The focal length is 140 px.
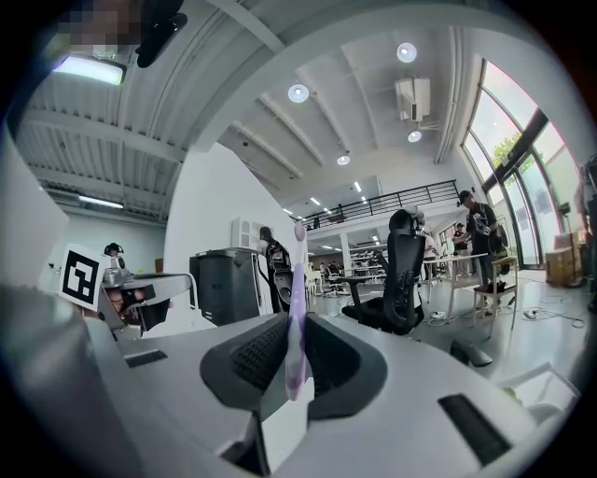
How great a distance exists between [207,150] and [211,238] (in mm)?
1337

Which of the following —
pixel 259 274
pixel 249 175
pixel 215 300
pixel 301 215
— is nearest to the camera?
pixel 215 300

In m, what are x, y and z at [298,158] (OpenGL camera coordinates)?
(0.010, 4.005, -6.181)

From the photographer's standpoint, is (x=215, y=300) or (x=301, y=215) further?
(x=301, y=215)

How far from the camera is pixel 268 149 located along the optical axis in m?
5.108

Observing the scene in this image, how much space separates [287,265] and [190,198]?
4.557 feet

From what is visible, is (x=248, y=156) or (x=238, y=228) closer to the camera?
(x=238, y=228)

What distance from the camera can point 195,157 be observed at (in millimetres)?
1348

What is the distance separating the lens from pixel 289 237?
166.83 inches

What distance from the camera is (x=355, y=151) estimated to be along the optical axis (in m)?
5.737

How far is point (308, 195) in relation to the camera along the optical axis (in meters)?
7.120

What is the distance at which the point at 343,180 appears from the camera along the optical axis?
6204 mm

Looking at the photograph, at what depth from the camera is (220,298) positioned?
42.58 inches

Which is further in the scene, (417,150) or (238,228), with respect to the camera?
(417,150)

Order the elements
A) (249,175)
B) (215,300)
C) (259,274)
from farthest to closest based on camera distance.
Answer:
1. (249,175)
2. (259,274)
3. (215,300)

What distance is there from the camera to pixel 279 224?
3.883 meters

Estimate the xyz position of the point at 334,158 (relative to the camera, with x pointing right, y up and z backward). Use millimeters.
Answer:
(1801, 4201, -6374)

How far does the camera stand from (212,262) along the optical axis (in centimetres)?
118.8

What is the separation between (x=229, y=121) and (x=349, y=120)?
5.294m

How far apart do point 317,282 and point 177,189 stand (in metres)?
5.229

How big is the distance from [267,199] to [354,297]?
10.797ft

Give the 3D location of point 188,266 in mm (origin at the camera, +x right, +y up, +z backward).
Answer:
(-1123, -258, -1209)

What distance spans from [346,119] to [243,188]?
15.611 ft
